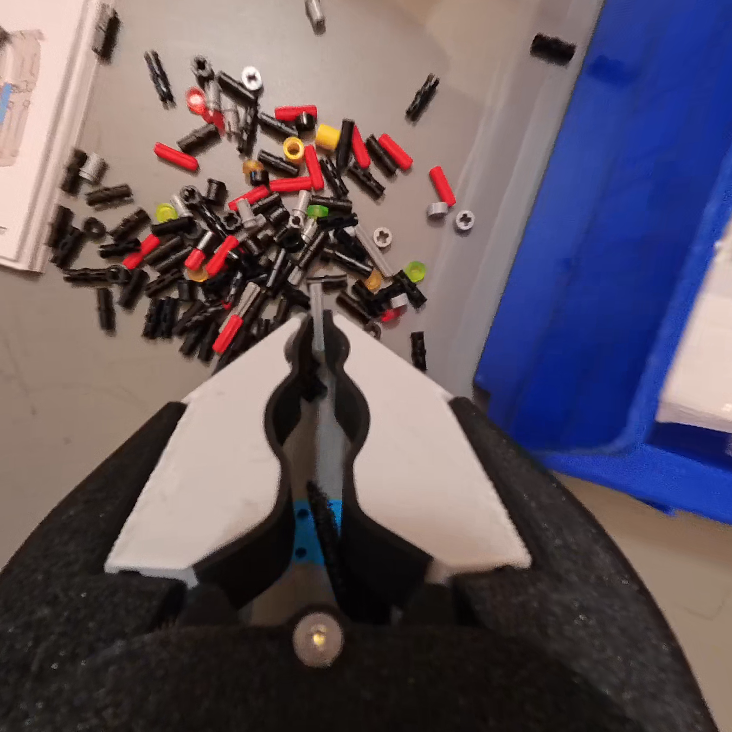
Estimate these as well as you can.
how far away is the blue plastic bin at [603, 206] from the camera in this shot
I need it in centimeters. Format: JSON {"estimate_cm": 12.3}
Compare the depth of the spot at pixel [185, 271] and the spot at pixel [567, 570]. Which is farther? Format: JSON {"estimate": "spot at pixel [185, 271]"}
How far is the thin grey axle pin at [315, 297] from me, looking through this camera? I need it in centimeters. Format: JSON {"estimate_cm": 15.6}
